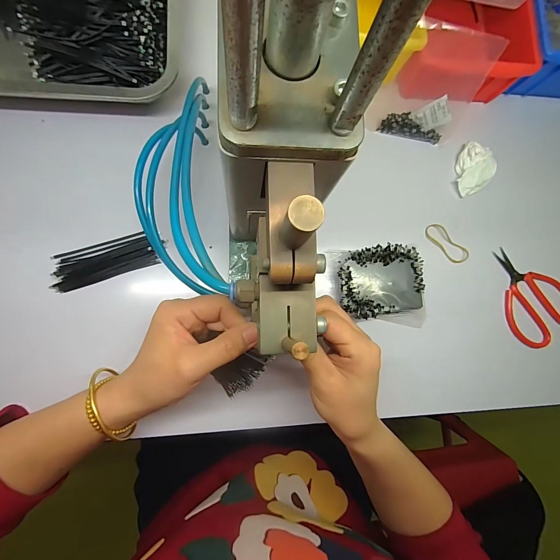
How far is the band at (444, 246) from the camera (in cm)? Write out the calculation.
Opposite edges: (428, 225), (464, 261)
Physical span ≈ 5.8 cm
Span in pixels = √((464 - 428)² + (261 - 225)²) = 51 px
Focal length ≈ 300 px
Depth = focal length · physical span / span in pixels = 300 · 5.8 / 51 = 34.1 cm
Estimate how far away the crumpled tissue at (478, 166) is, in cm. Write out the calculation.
Opposite edges: (471, 141), (471, 195)
Physical span ≈ 6.2 cm
Span in pixels = 195 - 141 = 54 px
Depth = focal length · physical span / span in pixels = 300 · 6.2 / 54 = 34.4 cm
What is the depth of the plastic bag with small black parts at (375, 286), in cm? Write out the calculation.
Opposite edges: (329, 281), (423, 281)
Physical span ≈ 9.8 cm
Span in pixels = 423 - 329 = 94 px
Depth = focal length · physical span / span in pixels = 300 · 9.8 / 94 = 31.3 cm
